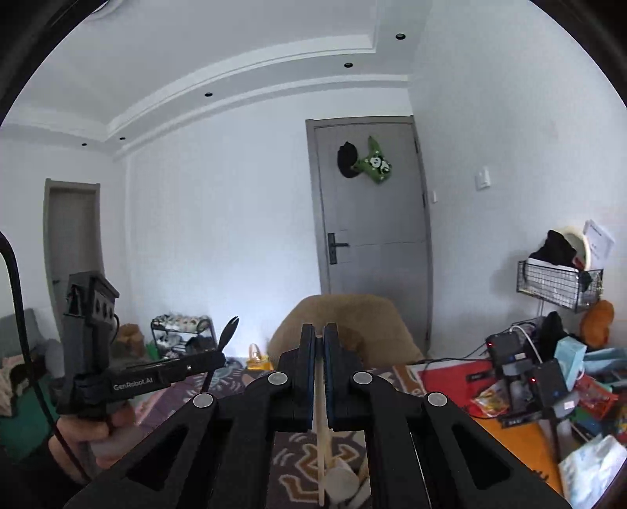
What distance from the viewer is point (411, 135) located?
61.88 inches

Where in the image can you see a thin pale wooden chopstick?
[321,450]

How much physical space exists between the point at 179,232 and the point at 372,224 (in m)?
1.633

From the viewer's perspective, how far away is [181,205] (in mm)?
1833

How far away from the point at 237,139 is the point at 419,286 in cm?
188.3

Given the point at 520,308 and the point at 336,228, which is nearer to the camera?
the point at 520,308

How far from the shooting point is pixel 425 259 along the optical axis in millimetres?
1717

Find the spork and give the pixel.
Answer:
[228,333]

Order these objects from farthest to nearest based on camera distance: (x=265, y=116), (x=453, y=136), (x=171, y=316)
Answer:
(x=171, y=316)
(x=265, y=116)
(x=453, y=136)

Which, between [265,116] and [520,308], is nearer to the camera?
[520,308]

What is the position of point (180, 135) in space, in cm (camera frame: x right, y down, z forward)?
(-128.0, -126.1, 174.3)

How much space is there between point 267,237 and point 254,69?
4.393 ft

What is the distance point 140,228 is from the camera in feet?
6.268

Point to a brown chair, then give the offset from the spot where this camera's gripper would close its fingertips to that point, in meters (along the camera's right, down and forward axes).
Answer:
(349,325), offset (0.110, 0.158, 0.690)

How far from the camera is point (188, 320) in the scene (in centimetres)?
185.8

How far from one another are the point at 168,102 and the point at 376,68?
172.3 cm

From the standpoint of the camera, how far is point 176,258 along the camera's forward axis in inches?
75.17

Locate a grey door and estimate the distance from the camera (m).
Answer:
(376, 242), 1.735 m

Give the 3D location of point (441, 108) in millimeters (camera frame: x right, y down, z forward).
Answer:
(730, -944, 1043)

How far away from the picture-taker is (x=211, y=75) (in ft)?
4.219

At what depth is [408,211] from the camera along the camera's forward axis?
1.675 metres
